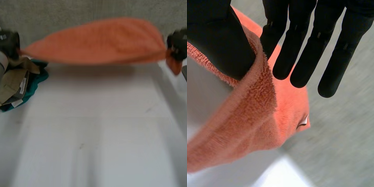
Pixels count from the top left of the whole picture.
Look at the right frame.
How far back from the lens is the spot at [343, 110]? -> The spot at [343, 110] appears at a camera distance of 48.8 cm.
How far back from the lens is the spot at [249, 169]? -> The spot at [249, 169] appears at a camera distance of 36.3 cm.
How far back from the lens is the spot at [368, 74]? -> The spot at [368, 74] appears at a camera distance of 46.4 cm.
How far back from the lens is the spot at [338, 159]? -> The spot at [338, 159] appears at a camera distance of 49.3 cm.
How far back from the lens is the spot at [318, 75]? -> The spot at [318, 75] appears at a camera distance of 51.4 cm.
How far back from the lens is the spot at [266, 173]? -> The spot at [266, 173] appears at a camera distance of 39.3 cm.
